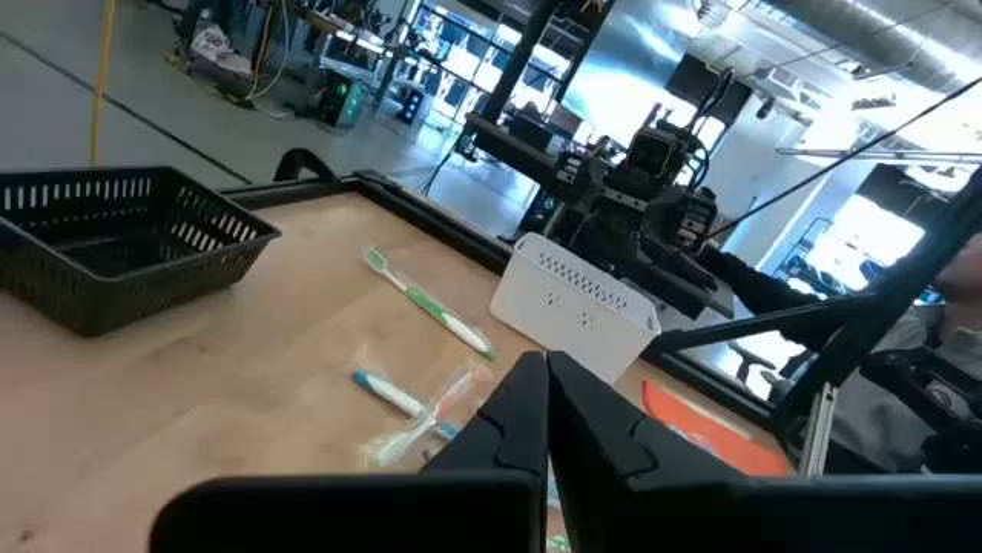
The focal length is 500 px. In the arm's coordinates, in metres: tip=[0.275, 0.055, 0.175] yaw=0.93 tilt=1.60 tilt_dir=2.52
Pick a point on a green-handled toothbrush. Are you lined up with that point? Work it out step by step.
Green-handled toothbrush: at (458, 327)
Where the gripper would land, going straight down: below the image
Gap right in the image ≈ 0.025 m
Gap up in the image ≈ 0.378 m
Image right, in the arm's axes = (cos(yaw), sin(yaw)) = (cos(0.93), sin(0.93)) = (0.598, 0.802)
Image up, in the arm's axes = (-sin(yaw), cos(yaw)) = (-0.802, 0.598)
Move = gap right × image right + gap up × image up = 0.025 × (0.598, 0.802) + 0.378 × (-0.802, 0.598) = (-0.288, 0.246) m
Target = tip + move = (0.275, 0.055) + (-0.288, 0.246) = (-0.013, 0.301) m
Length of the move = √((-0.288)² + 0.246²) = 0.379 m
Lined up (within 0.02 m)? 0.379 ≥ 0.02, so no
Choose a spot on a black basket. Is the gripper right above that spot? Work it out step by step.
Black basket: at (125, 240)
Where the gripper would land, going straight down: below the image
Gap right in the image ≈ -0.241 m
Gap up in the image ≈ 0.260 m
Image right, in the arm's axes = (cos(yaw), sin(yaw)) = (cos(0.93), sin(0.93)) = (0.598, 0.802)
Image up, in the arm's axes = (-sin(yaw), cos(yaw)) = (-0.802, 0.598)
Move = gap right × image right + gap up × image up = -0.241 × (0.598, 0.802) + 0.260 × (-0.802, 0.598) = (-0.353, -0.038) m
Target = tip + move = (0.275, 0.055) + (-0.353, -0.038) = (-0.078, 0.017) m
Length of the move = √((-0.353)² + (-0.038)²) = 0.355 m
Lined up (within 0.02 m)? 0.355 ≥ 0.02, so no
